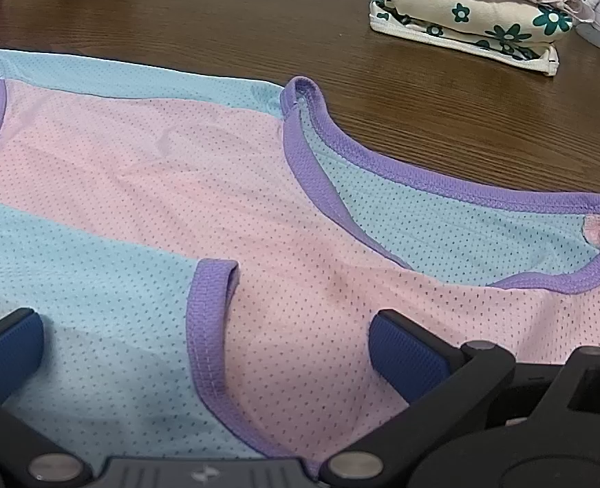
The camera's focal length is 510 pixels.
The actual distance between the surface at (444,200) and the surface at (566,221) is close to 6 cm.
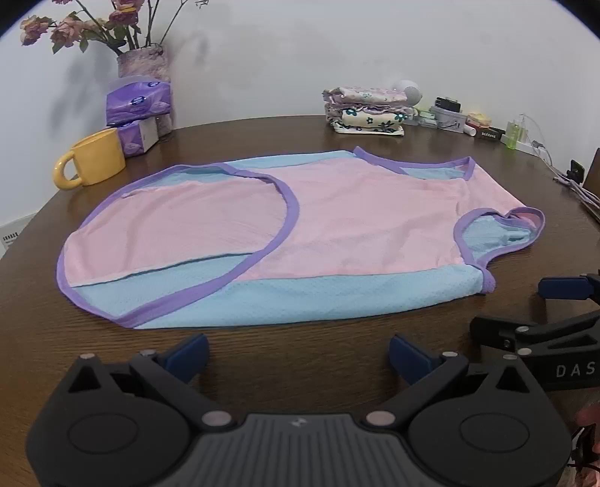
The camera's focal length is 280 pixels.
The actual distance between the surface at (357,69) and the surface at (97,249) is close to 75 cm.
